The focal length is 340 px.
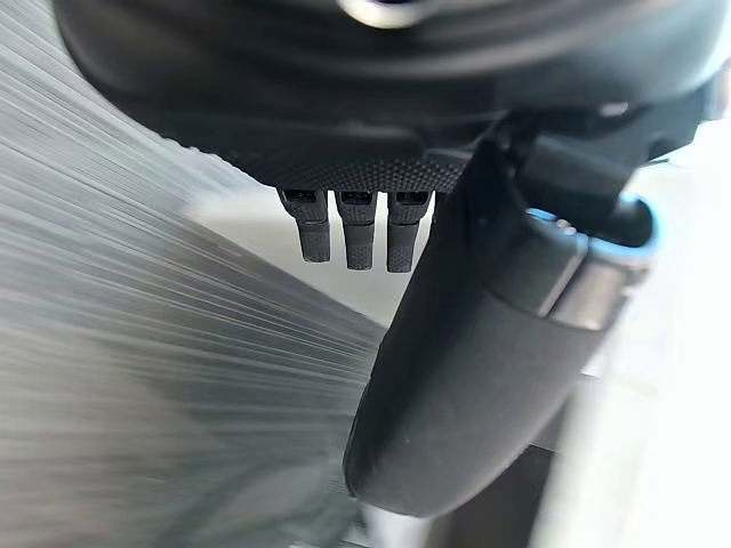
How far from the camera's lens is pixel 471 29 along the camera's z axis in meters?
0.04

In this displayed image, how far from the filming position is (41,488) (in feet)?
1.78

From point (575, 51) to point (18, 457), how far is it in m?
0.81

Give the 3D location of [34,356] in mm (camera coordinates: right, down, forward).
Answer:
(-547, 104, 526)

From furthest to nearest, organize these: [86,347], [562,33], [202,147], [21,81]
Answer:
[86,347] > [21,81] > [202,147] > [562,33]

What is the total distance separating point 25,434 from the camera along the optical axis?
0.52 m

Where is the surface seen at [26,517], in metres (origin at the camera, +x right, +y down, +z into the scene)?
(-0.579, 0.370, 0.527)

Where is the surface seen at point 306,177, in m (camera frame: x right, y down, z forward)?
(-0.017, -0.025, 0.075)

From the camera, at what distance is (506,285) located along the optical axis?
0.04 meters

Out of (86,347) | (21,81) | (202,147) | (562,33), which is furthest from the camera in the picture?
(86,347)

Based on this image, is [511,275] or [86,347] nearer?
[511,275]

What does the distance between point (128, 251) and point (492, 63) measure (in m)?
0.75

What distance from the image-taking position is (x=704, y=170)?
0.917ft

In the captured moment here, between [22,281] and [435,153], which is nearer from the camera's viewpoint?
[435,153]

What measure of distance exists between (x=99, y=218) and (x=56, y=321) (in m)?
0.18

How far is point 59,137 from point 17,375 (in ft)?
1.22

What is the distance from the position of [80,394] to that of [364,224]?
702 mm

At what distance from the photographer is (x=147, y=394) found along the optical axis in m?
0.67

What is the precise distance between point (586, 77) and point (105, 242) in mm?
748

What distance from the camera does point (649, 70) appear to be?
0.136 ft

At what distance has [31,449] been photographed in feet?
1.74

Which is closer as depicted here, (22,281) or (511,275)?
(511,275)

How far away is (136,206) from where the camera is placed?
2.037 feet
